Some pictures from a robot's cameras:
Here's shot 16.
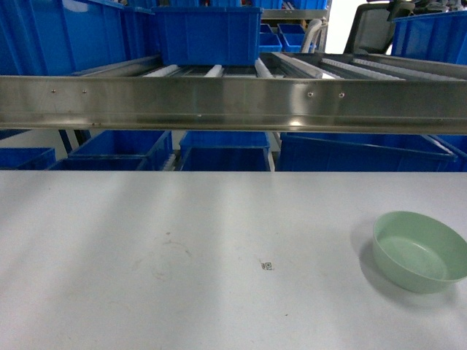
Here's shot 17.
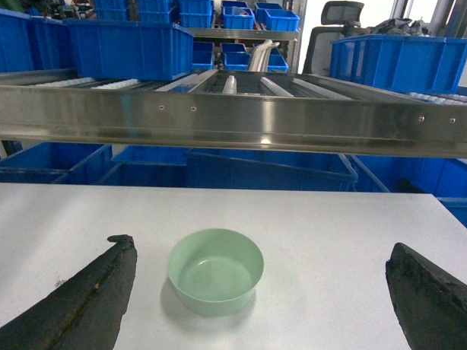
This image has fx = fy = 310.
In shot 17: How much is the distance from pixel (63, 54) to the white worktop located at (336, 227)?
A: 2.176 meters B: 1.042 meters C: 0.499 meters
B: 1.042 meters

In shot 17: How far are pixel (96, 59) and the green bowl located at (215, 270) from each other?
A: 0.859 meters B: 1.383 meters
A: 0.859 meters

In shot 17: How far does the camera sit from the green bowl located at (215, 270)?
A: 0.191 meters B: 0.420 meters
B: 0.420 meters

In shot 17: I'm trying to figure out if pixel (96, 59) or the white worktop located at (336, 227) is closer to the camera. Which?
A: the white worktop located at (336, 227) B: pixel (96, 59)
A: the white worktop located at (336, 227)

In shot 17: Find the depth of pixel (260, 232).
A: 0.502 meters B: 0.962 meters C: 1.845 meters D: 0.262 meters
A: 0.502 meters

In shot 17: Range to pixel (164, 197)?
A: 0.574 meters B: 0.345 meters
A: 0.574 meters

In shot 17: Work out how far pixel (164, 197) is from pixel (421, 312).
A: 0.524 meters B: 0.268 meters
A: 0.524 meters

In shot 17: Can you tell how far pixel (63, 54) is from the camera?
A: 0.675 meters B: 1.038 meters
B: 1.038 meters

